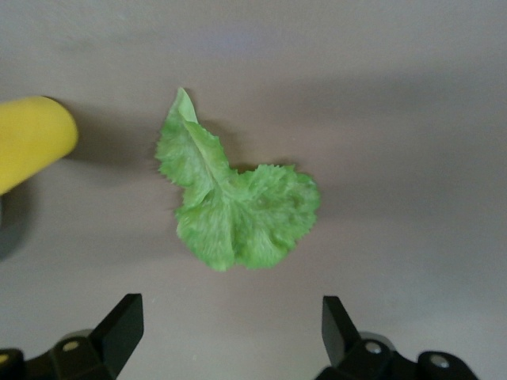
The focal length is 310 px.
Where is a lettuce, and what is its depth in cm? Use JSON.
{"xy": [238, 214], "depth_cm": 26.5}
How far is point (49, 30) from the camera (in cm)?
20.6
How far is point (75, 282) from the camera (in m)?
0.300
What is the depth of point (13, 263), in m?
0.288
